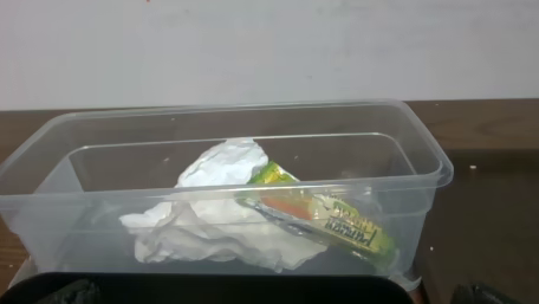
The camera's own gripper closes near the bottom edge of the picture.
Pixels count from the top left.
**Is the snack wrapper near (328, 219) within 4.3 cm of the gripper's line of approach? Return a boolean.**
False

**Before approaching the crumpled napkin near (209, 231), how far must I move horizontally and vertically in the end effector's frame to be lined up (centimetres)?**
left 4.6; down 8.4

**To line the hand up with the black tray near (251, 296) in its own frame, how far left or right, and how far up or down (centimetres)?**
left 1.7; down 12.4

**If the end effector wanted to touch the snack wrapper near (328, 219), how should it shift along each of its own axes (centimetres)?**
right 3.5; down 7.5; forward 14.8

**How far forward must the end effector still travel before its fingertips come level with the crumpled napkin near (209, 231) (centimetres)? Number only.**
14.7

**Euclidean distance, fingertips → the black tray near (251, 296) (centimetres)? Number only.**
17.9

